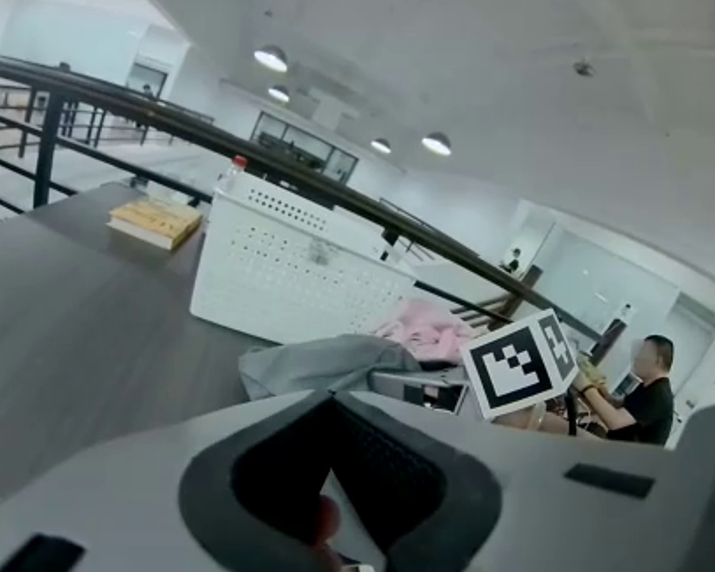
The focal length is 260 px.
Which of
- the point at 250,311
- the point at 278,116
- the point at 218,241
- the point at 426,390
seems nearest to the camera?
the point at 426,390

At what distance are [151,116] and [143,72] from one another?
17.017 feet

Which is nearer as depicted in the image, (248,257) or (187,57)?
(248,257)

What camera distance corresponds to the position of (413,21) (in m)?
2.570

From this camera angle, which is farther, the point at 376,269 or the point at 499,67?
the point at 499,67

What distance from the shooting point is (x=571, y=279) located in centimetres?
411.8

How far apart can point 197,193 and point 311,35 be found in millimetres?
4708

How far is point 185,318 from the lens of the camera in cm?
37.5

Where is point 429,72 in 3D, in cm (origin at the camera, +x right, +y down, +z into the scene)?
(123.8, -338.0, 346.6)

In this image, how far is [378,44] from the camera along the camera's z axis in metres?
3.236

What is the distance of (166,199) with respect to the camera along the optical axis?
0.618m

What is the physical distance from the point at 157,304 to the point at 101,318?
95 mm

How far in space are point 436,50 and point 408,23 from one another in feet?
1.853

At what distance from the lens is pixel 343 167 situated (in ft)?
21.096

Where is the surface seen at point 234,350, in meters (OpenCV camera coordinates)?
(-0.190, 0.103, 0.385)

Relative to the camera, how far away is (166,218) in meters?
0.538

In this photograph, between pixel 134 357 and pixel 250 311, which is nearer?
pixel 134 357

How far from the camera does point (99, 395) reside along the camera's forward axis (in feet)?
0.669

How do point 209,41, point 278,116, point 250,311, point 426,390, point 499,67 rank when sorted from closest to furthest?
1. point 426,390
2. point 250,311
3. point 499,67
4. point 209,41
5. point 278,116

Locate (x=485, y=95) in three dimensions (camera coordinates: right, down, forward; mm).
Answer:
(2067, -2897, 3370)

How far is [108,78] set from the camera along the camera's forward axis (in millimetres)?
2605

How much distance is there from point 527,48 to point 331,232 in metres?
3.805

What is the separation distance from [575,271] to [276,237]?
5.466 m
